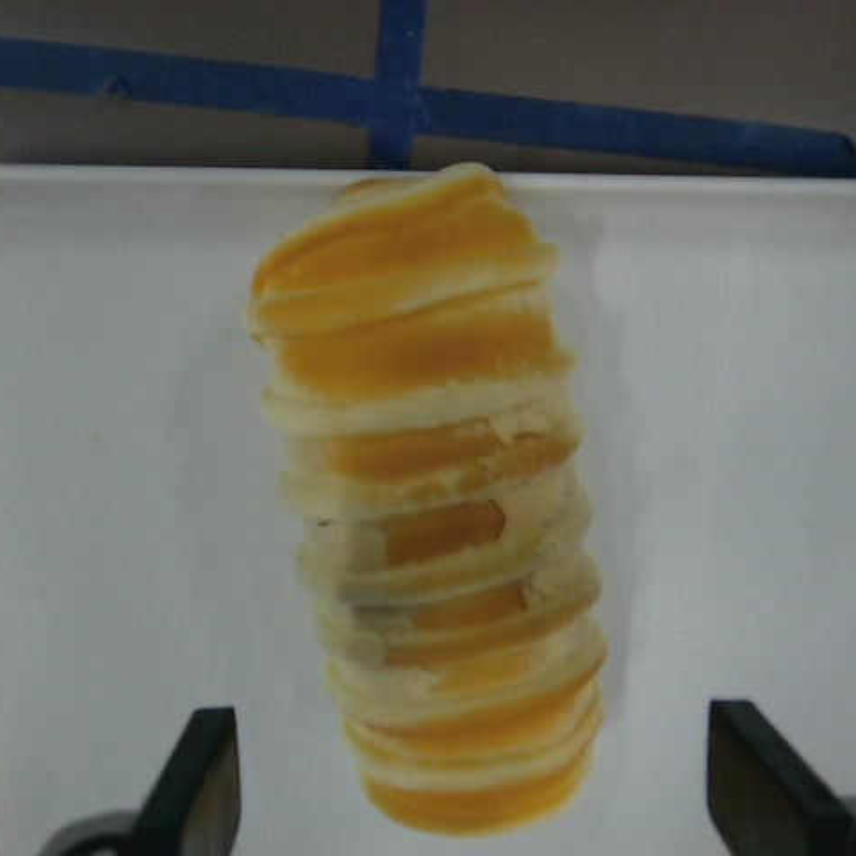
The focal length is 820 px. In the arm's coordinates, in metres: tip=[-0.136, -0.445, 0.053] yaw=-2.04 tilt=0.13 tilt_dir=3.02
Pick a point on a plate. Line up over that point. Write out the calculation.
Plate: pixel (88, 530)
Going straight down, the gripper lands at: (461, 693)
Gap right in the picture ~ -0.088 m
Gap up in the picture ~ 0.025 m
Picture right, in the arm's axes = (cos(yaw), sin(yaw)) = (cos(-2.04), sin(-2.04)) = (-0.452, -0.892)
Picture up, in the arm's axes = (-sin(yaw), cos(yaw)) = (0.892, -0.452)
Move = gap right * picture right + gap up * picture up = -0.088 * (-0.452, -0.892) + 0.025 * (0.892, -0.452) = (0.062, 0.067) m
Goal = tip + move = (-0.136, -0.445) + (0.062, 0.067) = (-0.074, -0.378) m
Length of the move = sqrt(0.062**2 + 0.067**2) = 0.091 m
Lined up already (within 0.02 m)? 0.091 >= 0.02, so no
